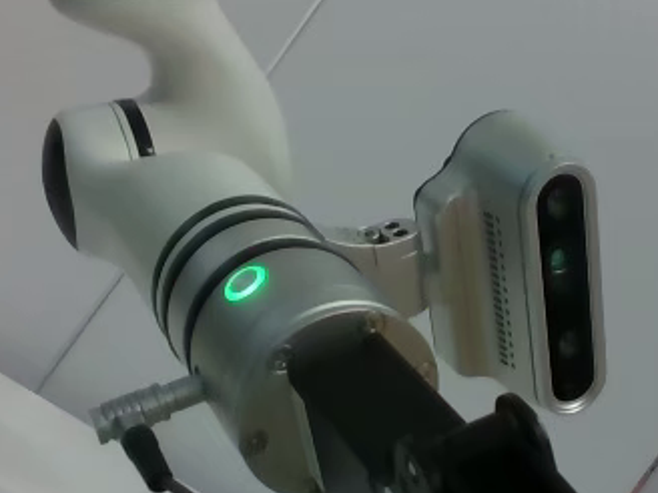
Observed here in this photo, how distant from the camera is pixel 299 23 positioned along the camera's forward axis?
806mm

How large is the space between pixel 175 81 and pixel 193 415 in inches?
16.25

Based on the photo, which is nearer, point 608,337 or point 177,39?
point 177,39

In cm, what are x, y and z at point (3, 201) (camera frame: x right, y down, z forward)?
(-20.5, -2.8, 79.1)

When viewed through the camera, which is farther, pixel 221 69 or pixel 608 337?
pixel 608 337

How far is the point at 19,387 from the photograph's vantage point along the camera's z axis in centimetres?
76.4

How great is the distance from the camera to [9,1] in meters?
0.771

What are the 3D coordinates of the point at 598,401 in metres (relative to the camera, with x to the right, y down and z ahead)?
(0.198, 0.114, 0.878)

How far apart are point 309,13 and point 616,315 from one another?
307mm

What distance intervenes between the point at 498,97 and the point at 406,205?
9.8cm

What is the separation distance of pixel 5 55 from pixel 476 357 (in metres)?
0.437

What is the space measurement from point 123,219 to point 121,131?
0.131ft

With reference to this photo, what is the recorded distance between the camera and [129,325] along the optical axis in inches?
32.25

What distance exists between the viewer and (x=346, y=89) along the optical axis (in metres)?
0.817

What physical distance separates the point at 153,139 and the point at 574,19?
0.460m

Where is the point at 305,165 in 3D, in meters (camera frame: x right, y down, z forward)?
(-0.015, -0.054, 0.820)

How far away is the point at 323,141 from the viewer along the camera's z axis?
2.690 feet

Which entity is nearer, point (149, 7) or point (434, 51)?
point (149, 7)

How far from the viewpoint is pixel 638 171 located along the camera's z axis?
860 millimetres

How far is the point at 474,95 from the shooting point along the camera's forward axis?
833mm

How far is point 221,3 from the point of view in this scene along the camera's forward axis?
796mm
